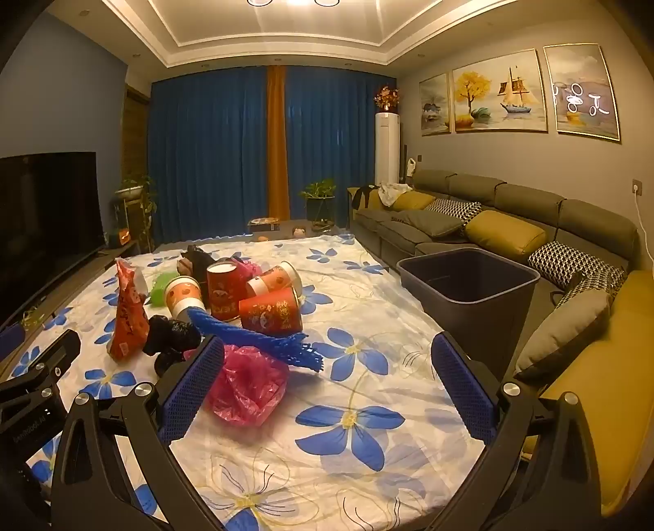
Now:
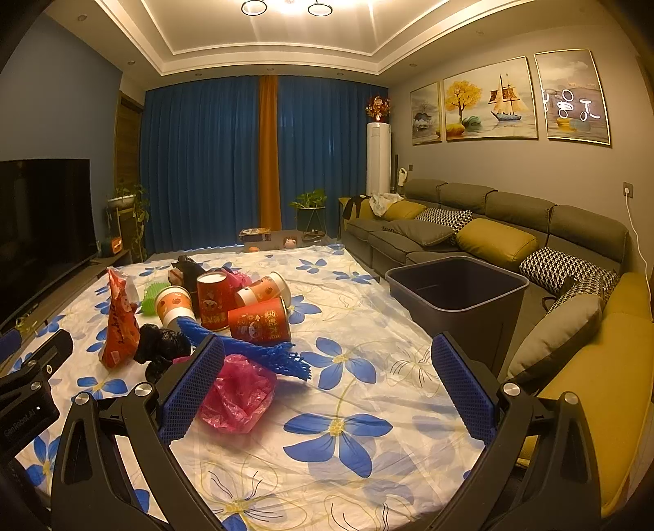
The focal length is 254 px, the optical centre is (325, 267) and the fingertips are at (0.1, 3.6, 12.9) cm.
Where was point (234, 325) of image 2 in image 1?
[245, 315]
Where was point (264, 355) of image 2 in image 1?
[276, 347]
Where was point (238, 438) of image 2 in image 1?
[250, 431]
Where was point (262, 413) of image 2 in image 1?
[274, 406]
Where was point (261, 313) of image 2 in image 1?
[273, 303]
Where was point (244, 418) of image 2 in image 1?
[257, 411]
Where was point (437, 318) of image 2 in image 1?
[450, 310]
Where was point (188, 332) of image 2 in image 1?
[198, 322]
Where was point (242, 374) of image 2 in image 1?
[254, 366]
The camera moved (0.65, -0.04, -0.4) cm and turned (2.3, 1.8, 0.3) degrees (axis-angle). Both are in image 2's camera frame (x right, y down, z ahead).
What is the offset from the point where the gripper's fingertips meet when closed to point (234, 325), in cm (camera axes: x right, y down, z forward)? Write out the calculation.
Match in image 1: (245, 315)
Lens distortion: small
Corrected for the turn = (245, 315) rotated by (-2.3, -1.8, -0.3) degrees = (236, 327)
Parallax in x = 236 - 234 = 2 px, too small to triangulate
Depth ≈ 33.8 cm
Right of the camera ≈ -12.9 cm
Down from the camera ≈ 8.2 cm
Offset = (right, down, depth) - fingertips = (-12.9, 8.2, 33.8) - (0.1, 3.6, 12.9) = (-13.0, 4.6, 20.9) cm
If I closed now, would that point be between the fingertips? no
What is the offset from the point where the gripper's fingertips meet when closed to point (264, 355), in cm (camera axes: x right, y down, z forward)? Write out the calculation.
Match in image 1: (276, 347)
Lens distortion: small
Corrected for the turn = (276, 347) rotated by (-2.3, -1.8, -0.3) degrees = (267, 359)
Parallax in y = 359 - 355 = 4 px, too small to triangulate
Depth ≈ 25.6 cm
Right of the camera ≈ -6.6 cm
Down from the camera ≈ 9.5 cm
Offset = (right, down, depth) - fingertips = (-6.6, 9.5, 25.6) - (0.1, 3.6, 12.9) = (-6.7, 5.9, 12.7) cm
If I closed now, would that point be between the fingertips? no
